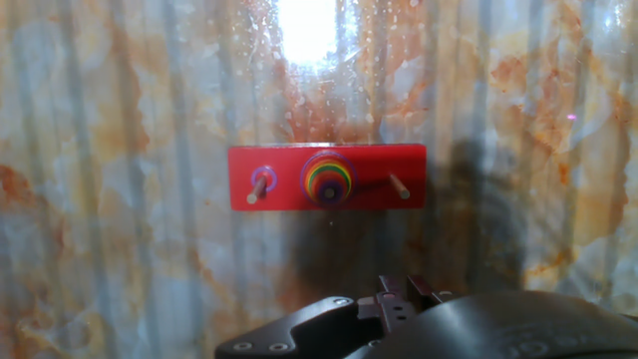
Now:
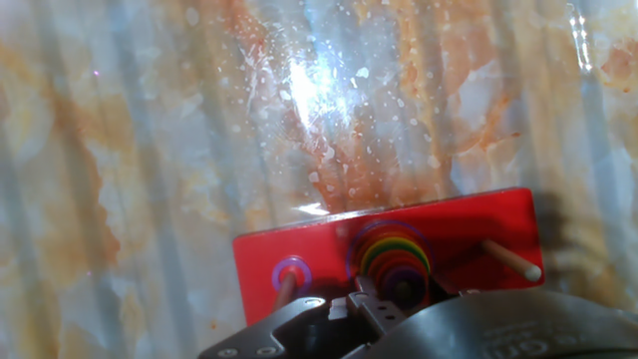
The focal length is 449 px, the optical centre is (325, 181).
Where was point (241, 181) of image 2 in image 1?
[238, 110]
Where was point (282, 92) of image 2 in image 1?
[275, 52]
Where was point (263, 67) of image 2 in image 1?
[264, 32]
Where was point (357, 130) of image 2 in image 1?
[322, 88]
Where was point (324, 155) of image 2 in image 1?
[297, 101]
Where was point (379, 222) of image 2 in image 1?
[326, 152]
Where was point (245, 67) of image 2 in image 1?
[252, 30]
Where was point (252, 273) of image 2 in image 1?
[238, 172]
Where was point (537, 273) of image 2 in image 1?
[407, 195]
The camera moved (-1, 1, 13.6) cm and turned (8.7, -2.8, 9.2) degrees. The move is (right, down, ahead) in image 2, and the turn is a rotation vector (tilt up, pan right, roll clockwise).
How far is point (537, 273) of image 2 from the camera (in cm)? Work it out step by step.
Same point in image 1: (407, 195)
Lens distortion: small
With the camera's turn undone = (407, 195) rotated by (-8.7, 2.8, -9.2) degrees = (438, 249)
Disparity in x = 438 - 537 = -99 px
Pixels from centre = 438 - 325 = 113 px
Depth = (focal length · move right - pixels from centre · move ahead) / disparity = (449 · (-1) - 113 · 13.6) / (-99) = (-449 - 1536.8) / (-99) = -1985.8 / (-99) = 20.1 cm
